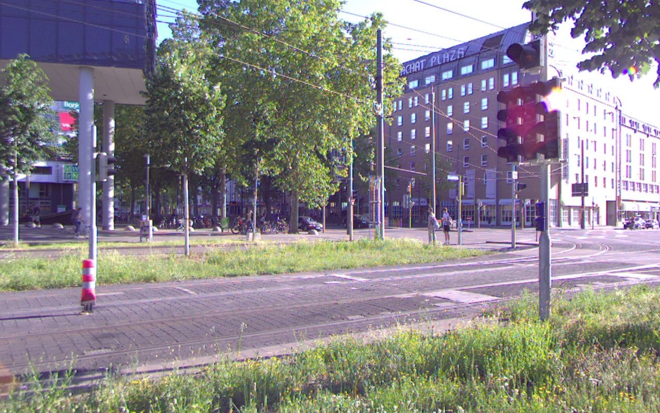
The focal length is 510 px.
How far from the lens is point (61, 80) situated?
34760 millimetres

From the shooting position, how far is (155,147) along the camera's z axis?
16026 millimetres

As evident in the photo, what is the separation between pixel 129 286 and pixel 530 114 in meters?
8.18

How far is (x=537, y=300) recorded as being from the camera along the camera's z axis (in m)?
7.63

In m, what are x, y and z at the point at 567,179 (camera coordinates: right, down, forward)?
(35.48, -3.97, 77.93)

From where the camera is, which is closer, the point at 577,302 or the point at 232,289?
the point at 577,302

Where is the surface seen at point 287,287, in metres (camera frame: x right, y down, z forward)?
(-0.87, 1.58, 10.48)

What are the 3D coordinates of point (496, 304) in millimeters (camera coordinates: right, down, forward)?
(2832, 1600, 8871)

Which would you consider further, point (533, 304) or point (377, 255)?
point (377, 255)

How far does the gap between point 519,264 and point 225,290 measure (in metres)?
9.64

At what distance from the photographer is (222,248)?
18.2 metres

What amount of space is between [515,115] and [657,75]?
2.49 metres

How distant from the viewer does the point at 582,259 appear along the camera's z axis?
17.5 m

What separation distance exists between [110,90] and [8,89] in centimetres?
1659

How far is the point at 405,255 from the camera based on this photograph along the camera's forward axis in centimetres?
1768

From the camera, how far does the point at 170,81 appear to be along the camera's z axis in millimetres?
15954

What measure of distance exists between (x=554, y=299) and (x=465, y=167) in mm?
69356

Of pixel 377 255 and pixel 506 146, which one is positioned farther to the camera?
pixel 377 255

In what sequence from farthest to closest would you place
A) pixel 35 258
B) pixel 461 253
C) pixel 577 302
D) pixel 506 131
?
pixel 461 253 → pixel 35 258 → pixel 577 302 → pixel 506 131

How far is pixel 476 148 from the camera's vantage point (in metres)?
79.8

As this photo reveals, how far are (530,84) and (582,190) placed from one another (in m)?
71.1

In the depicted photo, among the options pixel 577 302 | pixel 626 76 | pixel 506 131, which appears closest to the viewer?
pixel 626 76

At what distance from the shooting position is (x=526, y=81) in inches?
295
